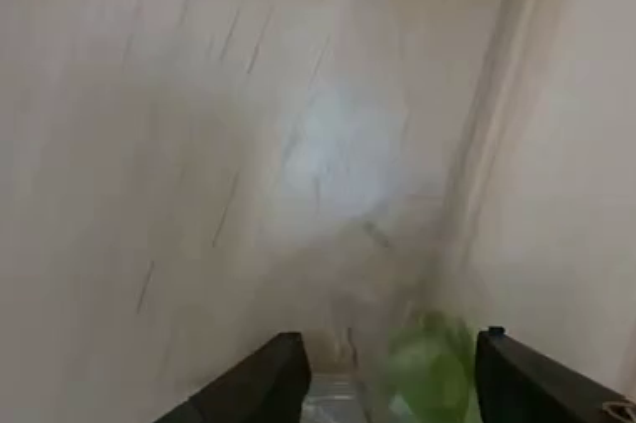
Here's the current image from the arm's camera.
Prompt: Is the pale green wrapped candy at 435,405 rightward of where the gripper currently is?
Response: Yes.

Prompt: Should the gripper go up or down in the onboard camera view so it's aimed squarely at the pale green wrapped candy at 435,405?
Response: Down.

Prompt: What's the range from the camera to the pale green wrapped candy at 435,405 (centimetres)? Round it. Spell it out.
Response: Twelve centimetres.

